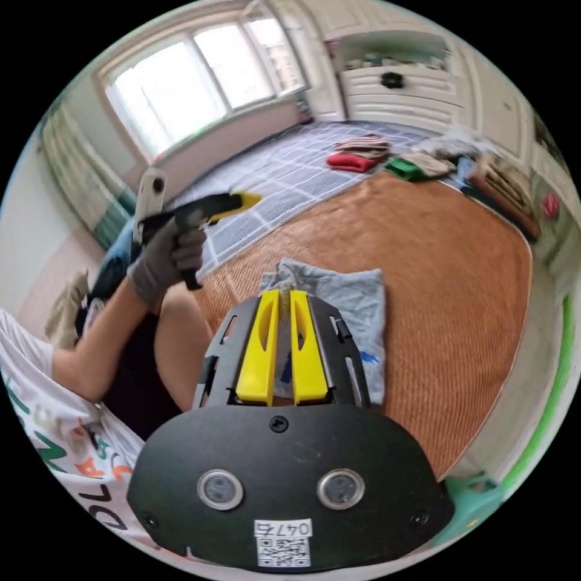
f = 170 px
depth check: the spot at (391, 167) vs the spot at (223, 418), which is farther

Of the pair the spot at (391, 167) and the spot at (223, 418), the one farther out is the spot at (391, 167).

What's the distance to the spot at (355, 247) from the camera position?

The z-distance from the camera to the spot at (355, 247) is 37 cm.

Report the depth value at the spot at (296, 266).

The distance between the lens and the spot at (296, 266) is 33 cm.

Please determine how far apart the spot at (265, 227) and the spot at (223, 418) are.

The distance separating the spot at (265, 227) and the spot at (223, 418) is roughly 54 cm.

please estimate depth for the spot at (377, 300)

The z-distance from the camera to the spot at (377, 300) is 26 cm.

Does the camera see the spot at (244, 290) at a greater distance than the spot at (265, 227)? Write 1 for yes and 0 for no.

0

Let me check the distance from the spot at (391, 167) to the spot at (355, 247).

Straight-line distance, the spot at (391, 167) to the spot at (355, 247): 45 cm.

